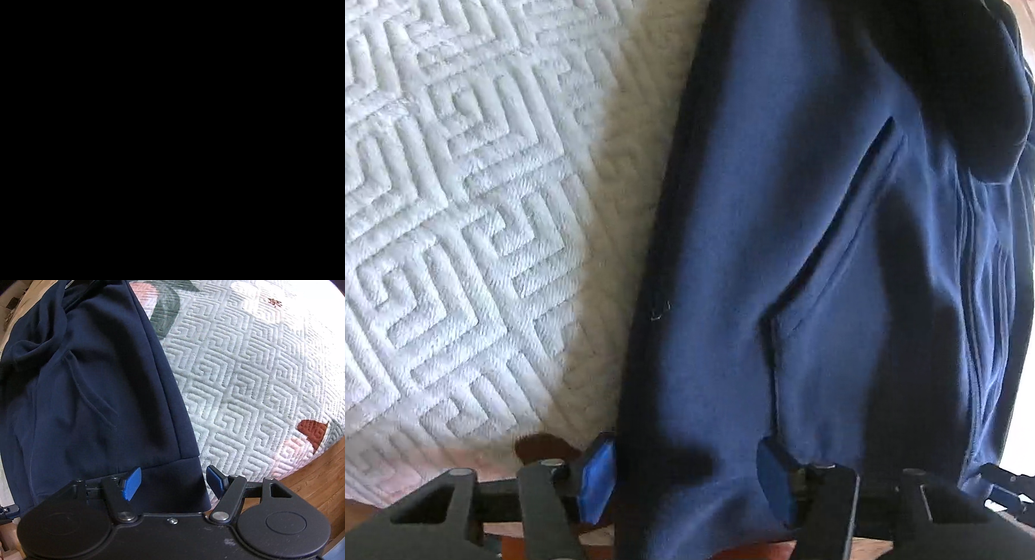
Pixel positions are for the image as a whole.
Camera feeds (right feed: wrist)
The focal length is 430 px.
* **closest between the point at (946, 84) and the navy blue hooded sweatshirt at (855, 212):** The navy blue hooded sweatshirt at (855, 212)
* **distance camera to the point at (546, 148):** 13.4 cm
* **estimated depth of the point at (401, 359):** 11.1 cm
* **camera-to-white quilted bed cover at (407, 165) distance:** 11.0 cm
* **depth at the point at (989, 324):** 30.9 cm
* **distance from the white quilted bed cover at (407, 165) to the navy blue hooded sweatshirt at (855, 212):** 19.4 cm
